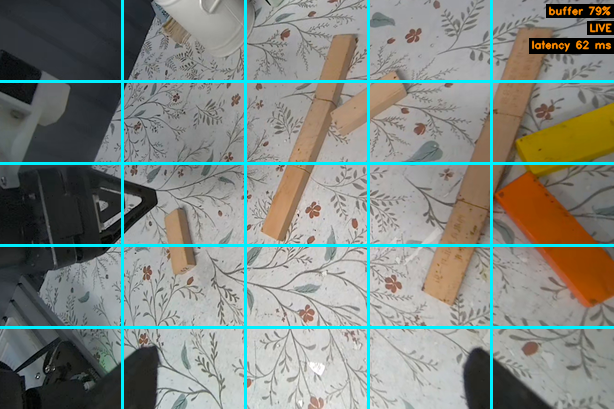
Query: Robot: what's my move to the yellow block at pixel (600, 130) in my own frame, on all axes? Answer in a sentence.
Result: Seen from the gripper's frame, the fingertips reach the yellow block at pixel (600, 130) by moving 8.1 in to the right, 1.0 in up and 6.1 in forward.
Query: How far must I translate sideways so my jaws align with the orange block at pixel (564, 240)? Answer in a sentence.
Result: To be in line with the orange block at pixel (564, 240), the fingertips should slide 6.8 in to the right.
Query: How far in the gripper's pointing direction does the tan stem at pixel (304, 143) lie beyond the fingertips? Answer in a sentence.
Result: Along the tool axis, the tan stem at pixel (304, 143) sits beyond the tool tip by 10.3 in.
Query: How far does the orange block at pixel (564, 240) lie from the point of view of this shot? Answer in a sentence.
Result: The orange block at pixel (564, 240) sits 8.5 in from the camera.
